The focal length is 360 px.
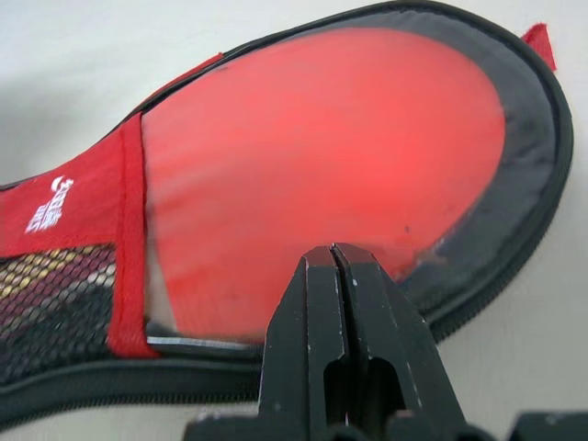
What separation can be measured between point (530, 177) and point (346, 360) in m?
0.087

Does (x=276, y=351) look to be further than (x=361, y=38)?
No

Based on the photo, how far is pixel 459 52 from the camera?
14.7cm

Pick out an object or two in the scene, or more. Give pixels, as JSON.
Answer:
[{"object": "table tennis paddle", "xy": [322, 184]}]

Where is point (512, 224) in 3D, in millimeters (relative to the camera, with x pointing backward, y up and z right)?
(-103, -1, 65)

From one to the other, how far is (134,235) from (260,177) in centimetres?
5.1

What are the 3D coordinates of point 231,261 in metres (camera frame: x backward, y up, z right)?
(-0.118, -0.013, -0.018)

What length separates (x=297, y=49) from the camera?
175mm

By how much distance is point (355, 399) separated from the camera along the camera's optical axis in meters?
0.062

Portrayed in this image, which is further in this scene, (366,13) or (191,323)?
(366,13)

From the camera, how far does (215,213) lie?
130 millimetres

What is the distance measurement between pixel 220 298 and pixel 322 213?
42 millimetres

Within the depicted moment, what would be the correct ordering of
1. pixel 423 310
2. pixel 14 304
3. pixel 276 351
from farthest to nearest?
pixel 14 304 → pixel 423 310 → pixel 276 351

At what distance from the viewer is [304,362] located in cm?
6.0

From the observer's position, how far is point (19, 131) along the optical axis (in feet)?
0.883

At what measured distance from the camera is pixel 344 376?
62mm

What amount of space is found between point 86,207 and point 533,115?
16.8 centimetres

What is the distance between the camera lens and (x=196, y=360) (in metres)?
0.101
